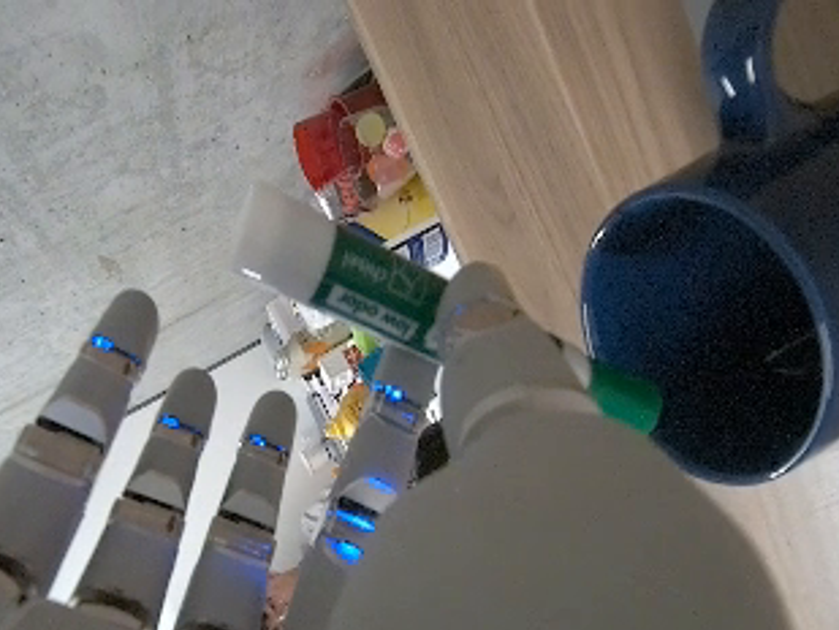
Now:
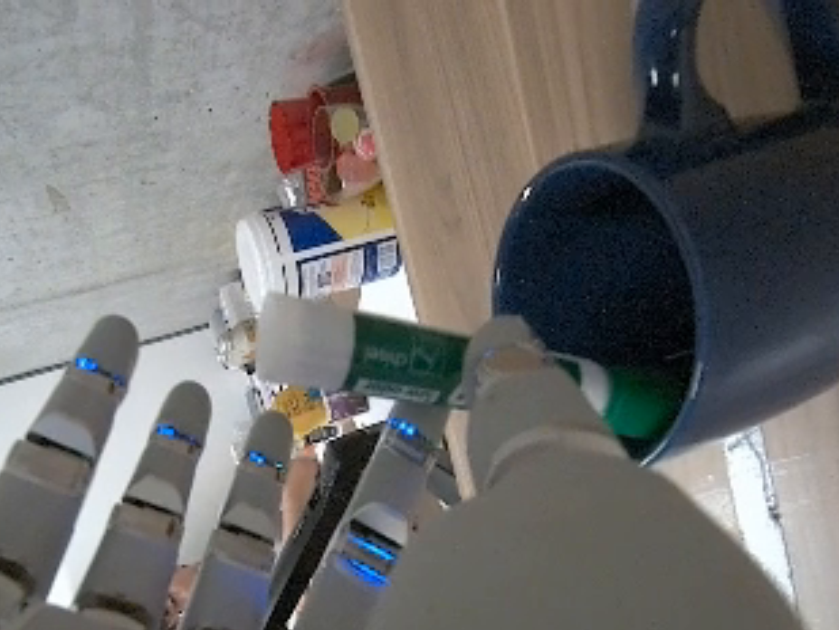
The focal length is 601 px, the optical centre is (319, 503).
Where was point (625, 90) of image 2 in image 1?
[679, 63]
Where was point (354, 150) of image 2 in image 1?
[383, 151]
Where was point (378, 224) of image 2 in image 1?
[419, 216]
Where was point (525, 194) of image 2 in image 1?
[601, 231]
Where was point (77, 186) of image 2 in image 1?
[126, 248]
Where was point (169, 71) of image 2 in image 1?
[195, 124]
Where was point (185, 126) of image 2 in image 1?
[216, 168]
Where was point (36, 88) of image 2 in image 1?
[80, 174]
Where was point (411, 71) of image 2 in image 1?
[439, 78]
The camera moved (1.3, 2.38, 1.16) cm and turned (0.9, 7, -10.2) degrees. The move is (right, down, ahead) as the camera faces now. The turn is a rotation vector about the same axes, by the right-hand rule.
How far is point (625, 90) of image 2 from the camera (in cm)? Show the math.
Match in image 1: (679, 63)
Lens distortion: small, but non-square pixels can throw off triangulation
Estimated depth ≈ 24.6 cm
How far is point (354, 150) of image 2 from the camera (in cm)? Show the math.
Match in image 1: (383, 151)
Lens distortion: small, but non-square pixels can throw off triangulation
Estimated depth ≈ 70.2 cm
